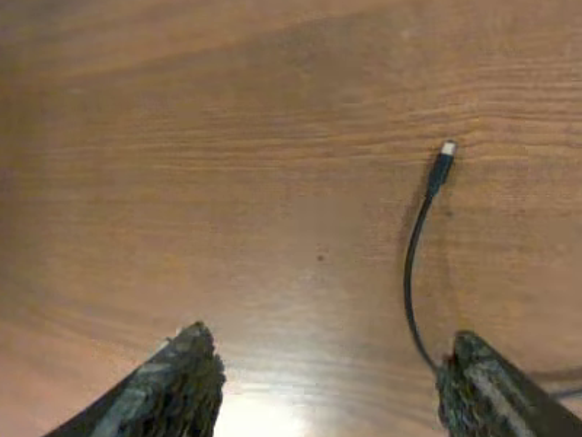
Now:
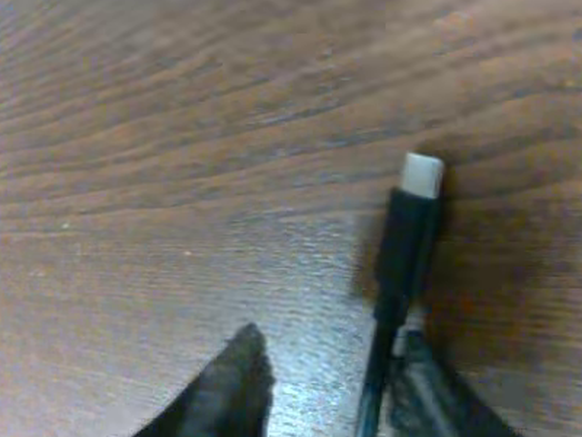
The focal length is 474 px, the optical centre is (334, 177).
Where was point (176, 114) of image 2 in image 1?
[349, 120]
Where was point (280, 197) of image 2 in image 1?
[390, 156]
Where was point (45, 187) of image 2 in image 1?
[257, 145]
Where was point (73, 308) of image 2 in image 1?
[256, 206]
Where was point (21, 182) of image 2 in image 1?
[238, 142]
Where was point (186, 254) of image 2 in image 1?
[339, 178]
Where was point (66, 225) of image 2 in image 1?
[265, 164]
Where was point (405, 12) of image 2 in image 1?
[449, 100]
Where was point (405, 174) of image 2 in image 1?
[441, 149]
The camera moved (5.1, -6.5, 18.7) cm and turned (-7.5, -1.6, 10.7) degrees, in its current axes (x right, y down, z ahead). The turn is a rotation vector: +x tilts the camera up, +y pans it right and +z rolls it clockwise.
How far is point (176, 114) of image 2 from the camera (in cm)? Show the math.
Match in image 1: (349, 120)
Lens distortion: small
Corrected for the turn = (349, 120) rotated by (7.5, 1.6, -10.7) degrees = (346, 53)
Parallax in x = 346 - 176 = 170 px
Pixels from centre = 346 - 334 = 12 px
Depth = (focal length · move right - pixels from centre · move ahead) / parallax = (474 · 5.1 - 12 · 18.7) / 170 = (2417.4 - 224.4) / 170 = 2193 / 170 = 12.9 cm
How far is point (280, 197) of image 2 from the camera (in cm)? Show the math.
Match in image 1: (390, 156)
Lens distortion: small
Corrected for the turn = (390, 156) rotated by (7.5, 1.6, -10.7) degrees = (394, 82)
Parallax in y = 82 - 197 = -115 px
Pixels from centre = 82 - 177 = -95 px
Depth = (focal length · move down - pixels from centre · move ahead) / parallax = (474 · (-6.5) - (-95) · 18.7) / (-115) = (-3081 - (-1776.5)) / (-115) = -1304.5 / (-115) = 11.3 cm
